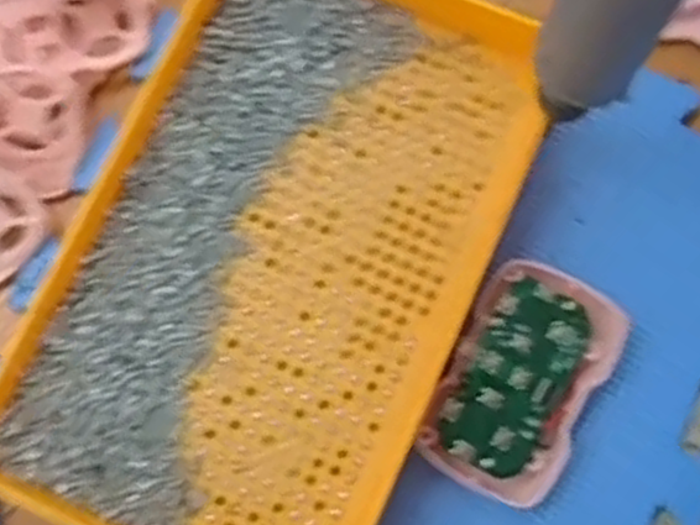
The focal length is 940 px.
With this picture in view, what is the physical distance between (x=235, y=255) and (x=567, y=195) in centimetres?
13.9

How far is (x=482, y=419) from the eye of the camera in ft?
1.17

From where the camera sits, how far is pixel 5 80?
0.38 metres

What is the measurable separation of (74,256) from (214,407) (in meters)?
0.08

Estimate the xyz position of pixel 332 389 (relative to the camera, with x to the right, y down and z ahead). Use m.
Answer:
(-0.007, 0.049, 0.364)

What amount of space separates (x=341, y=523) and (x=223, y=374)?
72mm

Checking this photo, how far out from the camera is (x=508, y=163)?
0.39 m

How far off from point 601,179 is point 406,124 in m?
0.09

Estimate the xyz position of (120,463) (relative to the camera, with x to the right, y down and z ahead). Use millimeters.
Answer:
(-86, 76, 355)

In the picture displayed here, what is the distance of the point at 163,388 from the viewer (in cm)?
36.1

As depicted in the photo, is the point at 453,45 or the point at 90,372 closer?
the point at 90,372

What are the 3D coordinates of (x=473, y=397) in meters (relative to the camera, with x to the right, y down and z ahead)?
(0.047, 0.051, 0.357)

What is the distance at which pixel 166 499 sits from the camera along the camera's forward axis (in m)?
0.35

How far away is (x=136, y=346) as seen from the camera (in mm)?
362

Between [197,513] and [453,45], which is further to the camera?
[453,45]

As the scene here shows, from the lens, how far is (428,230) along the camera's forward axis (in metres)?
0.38

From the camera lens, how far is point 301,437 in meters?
0.36

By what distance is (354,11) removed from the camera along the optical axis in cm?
39.2

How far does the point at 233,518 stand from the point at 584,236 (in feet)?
0.59

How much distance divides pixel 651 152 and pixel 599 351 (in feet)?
0.30
